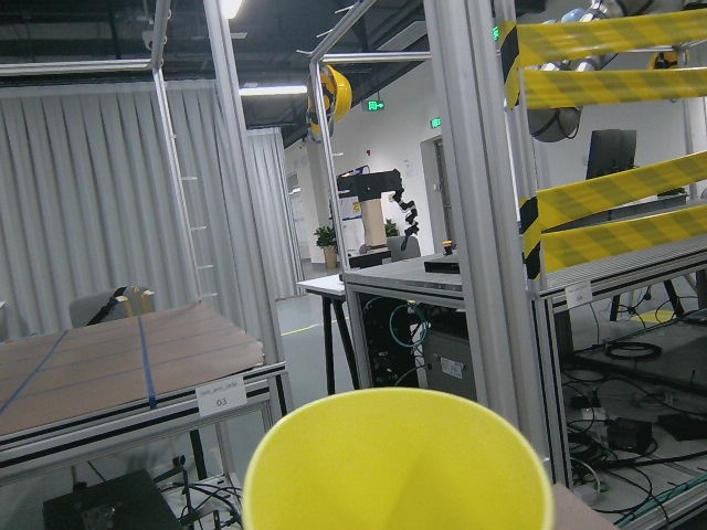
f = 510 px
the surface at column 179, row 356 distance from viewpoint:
110.9 centimetres
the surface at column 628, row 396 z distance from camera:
217.6 centimetres
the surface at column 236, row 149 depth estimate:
87.9 centimetres
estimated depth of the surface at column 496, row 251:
32.8 centimetres
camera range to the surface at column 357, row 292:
220.8 centimetres
